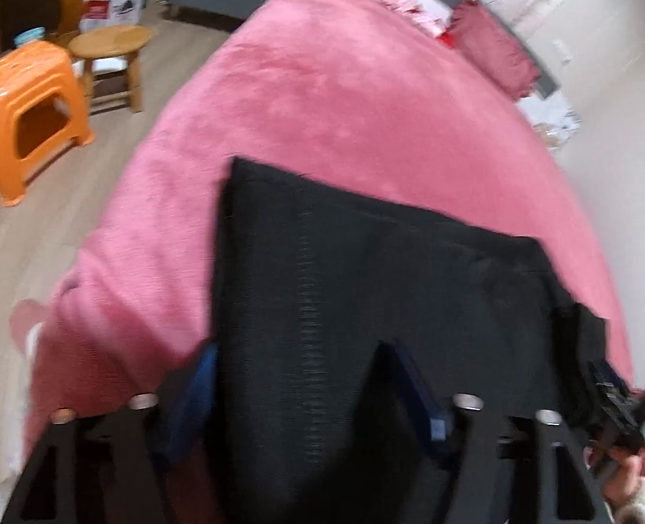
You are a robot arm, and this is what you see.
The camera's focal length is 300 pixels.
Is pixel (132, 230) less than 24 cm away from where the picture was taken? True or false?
True
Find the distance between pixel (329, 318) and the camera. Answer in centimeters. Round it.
13
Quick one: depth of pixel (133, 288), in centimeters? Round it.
12
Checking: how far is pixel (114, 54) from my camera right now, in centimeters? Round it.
49
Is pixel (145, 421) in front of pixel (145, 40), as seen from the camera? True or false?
True
